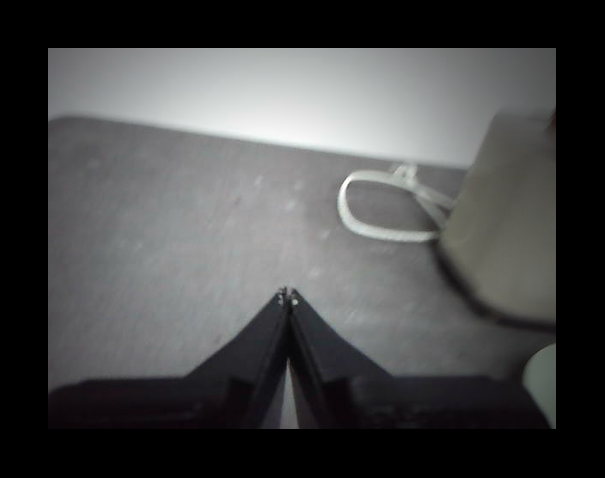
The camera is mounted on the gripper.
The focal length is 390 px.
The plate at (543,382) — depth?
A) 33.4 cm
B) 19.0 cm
A)
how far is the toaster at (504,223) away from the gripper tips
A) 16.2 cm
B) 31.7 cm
B)
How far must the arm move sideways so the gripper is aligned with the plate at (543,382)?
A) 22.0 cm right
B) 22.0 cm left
A)
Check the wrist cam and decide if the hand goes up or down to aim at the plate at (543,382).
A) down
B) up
A)
